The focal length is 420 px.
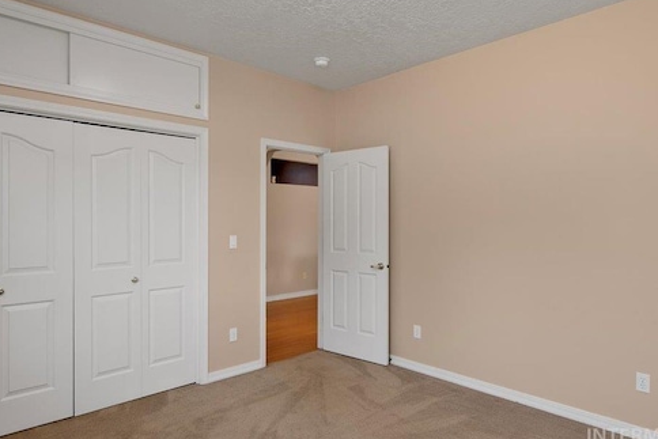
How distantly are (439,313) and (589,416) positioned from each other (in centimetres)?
123

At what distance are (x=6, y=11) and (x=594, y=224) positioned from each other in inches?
156

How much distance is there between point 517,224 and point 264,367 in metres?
2.48

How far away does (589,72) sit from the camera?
9.24ft

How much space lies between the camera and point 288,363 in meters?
3.92

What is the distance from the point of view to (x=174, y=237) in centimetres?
331

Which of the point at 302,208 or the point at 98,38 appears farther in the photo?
the point at 302,208

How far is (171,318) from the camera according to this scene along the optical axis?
3304 millimetres

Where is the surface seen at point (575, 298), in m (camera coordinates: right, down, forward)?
(1.67, 0.54, 2.86)

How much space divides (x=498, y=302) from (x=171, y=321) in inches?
101

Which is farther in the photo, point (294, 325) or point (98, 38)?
point (294, 325)

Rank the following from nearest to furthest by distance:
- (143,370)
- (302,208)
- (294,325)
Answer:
(143,370)
(294,325)
(302,208)

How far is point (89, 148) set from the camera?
287 cm

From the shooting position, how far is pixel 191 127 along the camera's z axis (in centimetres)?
335

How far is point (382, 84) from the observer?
407cm

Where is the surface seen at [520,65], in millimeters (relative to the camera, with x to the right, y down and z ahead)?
(1420, -1144, 3137)

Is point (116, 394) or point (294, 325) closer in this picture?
point (116, 394)

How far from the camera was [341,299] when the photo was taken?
4205mm

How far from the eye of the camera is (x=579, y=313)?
2844mm

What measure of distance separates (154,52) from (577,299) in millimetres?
3526

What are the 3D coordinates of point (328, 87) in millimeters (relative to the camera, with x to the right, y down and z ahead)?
(-13, -1379, 4353)

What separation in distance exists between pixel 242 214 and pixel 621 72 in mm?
2956

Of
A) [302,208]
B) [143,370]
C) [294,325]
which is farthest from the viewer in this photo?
[302,208]
